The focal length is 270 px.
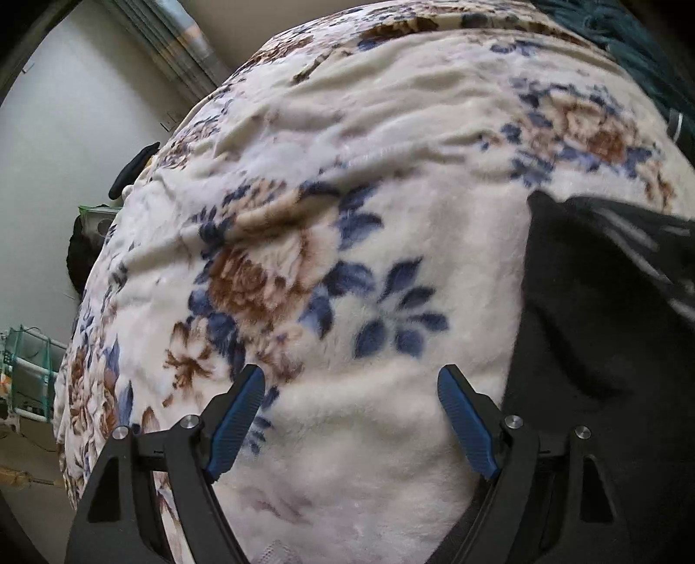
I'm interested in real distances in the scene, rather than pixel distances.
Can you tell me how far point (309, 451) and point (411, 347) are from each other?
70 mm

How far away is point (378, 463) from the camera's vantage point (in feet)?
0.334

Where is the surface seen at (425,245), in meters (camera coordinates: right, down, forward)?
(0.039, -0.025, 0.131)

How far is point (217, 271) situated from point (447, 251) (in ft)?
0.490

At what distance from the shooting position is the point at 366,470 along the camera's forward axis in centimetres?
10.2

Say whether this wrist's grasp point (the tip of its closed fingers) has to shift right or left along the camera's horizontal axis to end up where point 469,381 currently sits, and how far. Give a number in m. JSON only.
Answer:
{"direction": "right", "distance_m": 0.055}

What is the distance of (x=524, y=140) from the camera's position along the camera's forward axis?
14.0 cm

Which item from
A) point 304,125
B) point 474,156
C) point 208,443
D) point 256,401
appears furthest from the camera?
point 304,125

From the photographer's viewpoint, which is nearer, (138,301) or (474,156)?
(474,156)

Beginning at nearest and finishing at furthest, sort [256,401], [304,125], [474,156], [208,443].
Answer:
[208,443]
[256,401]
[474,156]
[304,125]

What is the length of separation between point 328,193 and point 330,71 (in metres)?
0.203

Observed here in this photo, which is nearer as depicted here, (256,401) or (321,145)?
(256,401)

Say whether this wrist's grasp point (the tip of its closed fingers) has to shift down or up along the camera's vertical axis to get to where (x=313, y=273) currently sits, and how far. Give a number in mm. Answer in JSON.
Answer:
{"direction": "up", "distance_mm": 46}

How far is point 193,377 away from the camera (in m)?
0.146

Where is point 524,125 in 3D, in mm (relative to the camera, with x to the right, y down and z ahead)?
(140, -134, 144)

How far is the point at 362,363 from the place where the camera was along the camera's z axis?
0.396ft

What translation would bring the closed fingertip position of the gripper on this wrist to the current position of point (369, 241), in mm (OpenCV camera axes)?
(11, -63, 10)

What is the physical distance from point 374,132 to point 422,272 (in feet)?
0.395

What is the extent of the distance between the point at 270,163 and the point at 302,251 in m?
0.101

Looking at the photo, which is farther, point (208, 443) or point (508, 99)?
point (508, 99)

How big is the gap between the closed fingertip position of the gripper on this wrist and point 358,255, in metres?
0.056

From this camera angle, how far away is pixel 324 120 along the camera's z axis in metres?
0.193

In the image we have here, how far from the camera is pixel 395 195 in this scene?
146mm

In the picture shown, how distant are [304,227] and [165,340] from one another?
0.136 m

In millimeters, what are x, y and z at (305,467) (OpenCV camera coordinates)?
(-20, 83, 109)

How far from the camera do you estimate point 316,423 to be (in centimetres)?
11.5

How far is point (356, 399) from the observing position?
115 millimetres
